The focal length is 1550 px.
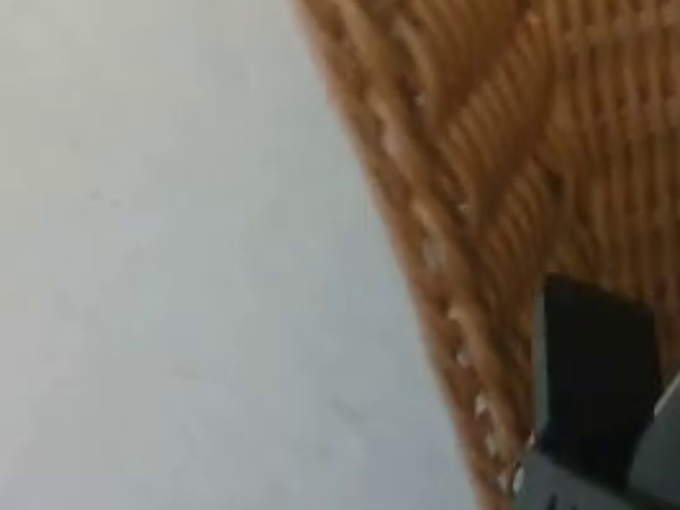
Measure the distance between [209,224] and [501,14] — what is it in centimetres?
10.3

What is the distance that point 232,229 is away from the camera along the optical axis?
15.39 inches

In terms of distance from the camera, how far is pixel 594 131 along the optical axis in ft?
1.14

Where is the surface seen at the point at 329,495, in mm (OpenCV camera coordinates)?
(-3, 67, 435)

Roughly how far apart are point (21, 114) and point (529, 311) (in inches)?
5.16

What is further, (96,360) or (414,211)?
(96,360)

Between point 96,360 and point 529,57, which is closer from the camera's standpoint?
point 529,57

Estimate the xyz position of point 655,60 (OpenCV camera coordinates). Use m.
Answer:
(0.068, -0.043, 0.334)

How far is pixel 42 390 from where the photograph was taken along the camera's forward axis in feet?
1.40

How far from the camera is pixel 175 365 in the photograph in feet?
1.37

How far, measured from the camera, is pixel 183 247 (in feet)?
1.30

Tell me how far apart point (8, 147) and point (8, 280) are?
3.9 centimetres

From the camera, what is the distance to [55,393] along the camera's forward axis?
0.43 m

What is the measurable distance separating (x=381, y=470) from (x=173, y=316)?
0.234 ft

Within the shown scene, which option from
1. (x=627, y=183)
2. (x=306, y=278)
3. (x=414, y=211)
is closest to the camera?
(x=414, y=211)

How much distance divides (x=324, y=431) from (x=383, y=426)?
0.64 inches

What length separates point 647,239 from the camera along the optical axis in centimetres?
35.9

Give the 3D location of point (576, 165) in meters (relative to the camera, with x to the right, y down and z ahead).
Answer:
(0.053, -0.020, 0.350)

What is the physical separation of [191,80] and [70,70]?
2.8cm

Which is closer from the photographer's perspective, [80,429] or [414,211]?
[414,211]

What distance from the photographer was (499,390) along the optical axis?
331 mm

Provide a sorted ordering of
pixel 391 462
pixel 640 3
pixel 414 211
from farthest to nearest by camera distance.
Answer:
pixel 391 462
pixel 640 3
pixel 414 211

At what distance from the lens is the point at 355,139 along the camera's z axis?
302 millimetres
